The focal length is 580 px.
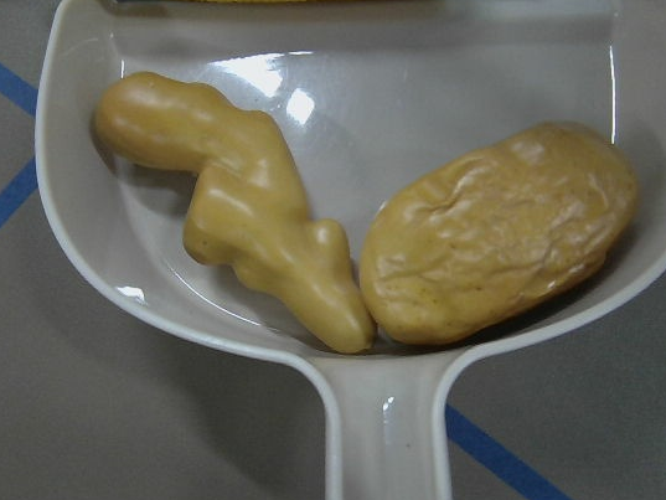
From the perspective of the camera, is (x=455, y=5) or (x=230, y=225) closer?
(x=230, y=225)

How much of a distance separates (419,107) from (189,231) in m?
0.10

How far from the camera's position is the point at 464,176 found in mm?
186

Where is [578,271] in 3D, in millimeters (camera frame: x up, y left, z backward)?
(-7, -77, -179)

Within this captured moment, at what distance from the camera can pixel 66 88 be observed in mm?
210

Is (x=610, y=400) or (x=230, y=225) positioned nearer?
(x=230, y=225)

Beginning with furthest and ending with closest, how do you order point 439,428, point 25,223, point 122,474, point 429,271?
point 25,223
point 122,474
point 429,271
point 439,428

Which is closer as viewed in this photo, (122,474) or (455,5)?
(122,474)

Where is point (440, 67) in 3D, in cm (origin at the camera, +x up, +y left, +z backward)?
(7.4, -4.4, -23.8)

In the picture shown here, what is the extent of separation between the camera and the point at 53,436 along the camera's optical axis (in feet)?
0.69

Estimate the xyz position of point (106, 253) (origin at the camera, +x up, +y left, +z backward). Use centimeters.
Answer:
(-0.1, 7.8, -19.9)

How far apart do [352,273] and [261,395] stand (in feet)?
0.19

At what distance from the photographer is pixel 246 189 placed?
7.69 inches

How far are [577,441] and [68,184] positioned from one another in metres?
0.20

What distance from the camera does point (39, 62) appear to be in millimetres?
248

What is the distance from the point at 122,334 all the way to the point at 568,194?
0.17 m

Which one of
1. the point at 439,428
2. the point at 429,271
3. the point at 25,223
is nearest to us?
the point at 439,428

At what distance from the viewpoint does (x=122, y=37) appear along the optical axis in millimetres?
238

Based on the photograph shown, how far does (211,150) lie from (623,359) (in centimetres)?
17.2

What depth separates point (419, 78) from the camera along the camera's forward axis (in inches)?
9.33

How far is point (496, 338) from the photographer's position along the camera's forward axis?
0.601ft

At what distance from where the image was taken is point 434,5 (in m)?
0.24

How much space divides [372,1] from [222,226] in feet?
0.39
